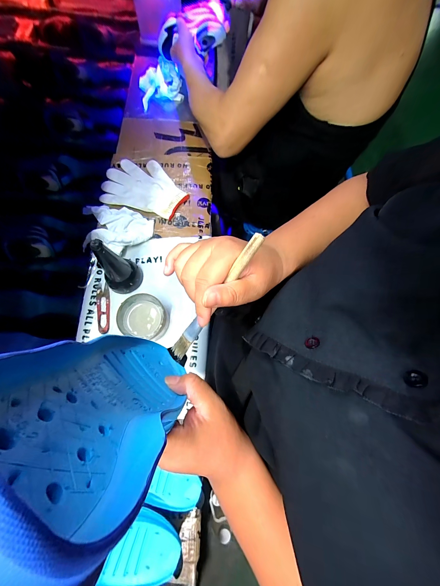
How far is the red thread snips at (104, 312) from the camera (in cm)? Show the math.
Endpoints: (103, 284), (103, 334)
Physical size: about 9.7 cm
Size in the image = 334 - 284 = 50 px
Focal length: about 230 px
Depth = focal length * physical size / size in the image = 230 * 9.7 / 50 = 44.6 cm
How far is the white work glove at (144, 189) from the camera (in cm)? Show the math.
Endpoints: (106, 175), (189, 196)
Physical size: about 20.1 cm
Size in the image = sqrt((189 - 106)^2 + (196 - 175)^2) = 86 px
Depth = focal length * physical size / size in the image = 230 * 20.1 / 86 = 53.8 cm
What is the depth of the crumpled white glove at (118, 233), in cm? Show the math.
Endpoints: (88, 233), (153, 233)
Physical size: about 14.0 cm
Size in the image = 153 - 88 = 65 px
Depth = focal length * physical size / size in the image = 230 * 14.0 / 65 = 49.5 cm
